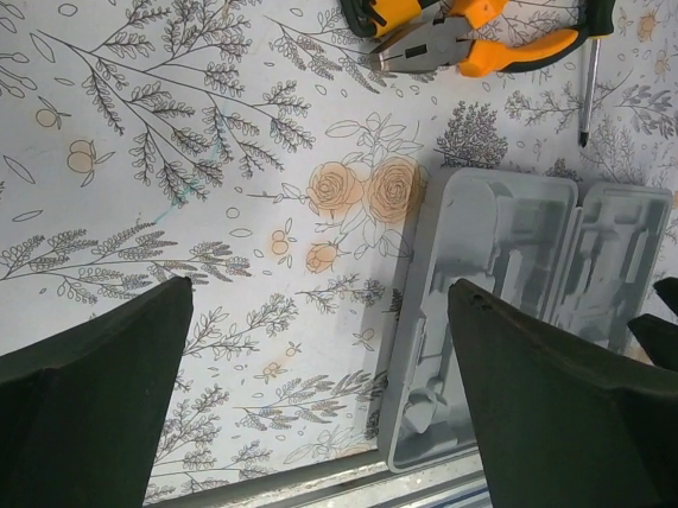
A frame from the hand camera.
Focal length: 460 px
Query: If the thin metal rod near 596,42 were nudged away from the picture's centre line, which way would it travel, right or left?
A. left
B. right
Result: B
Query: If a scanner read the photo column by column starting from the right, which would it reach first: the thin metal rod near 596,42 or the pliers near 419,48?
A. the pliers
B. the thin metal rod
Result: B
